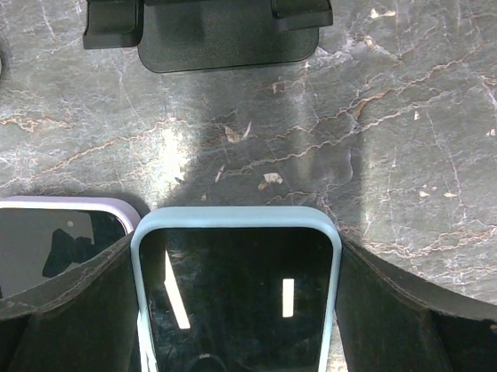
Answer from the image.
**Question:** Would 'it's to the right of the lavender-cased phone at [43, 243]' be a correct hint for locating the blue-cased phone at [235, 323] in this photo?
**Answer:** yes

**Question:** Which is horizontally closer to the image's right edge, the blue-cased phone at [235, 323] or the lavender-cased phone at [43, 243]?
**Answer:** the blue-cased phone

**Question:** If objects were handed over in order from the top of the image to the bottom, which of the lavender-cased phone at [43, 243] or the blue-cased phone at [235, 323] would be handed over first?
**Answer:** the lavender-cased phone

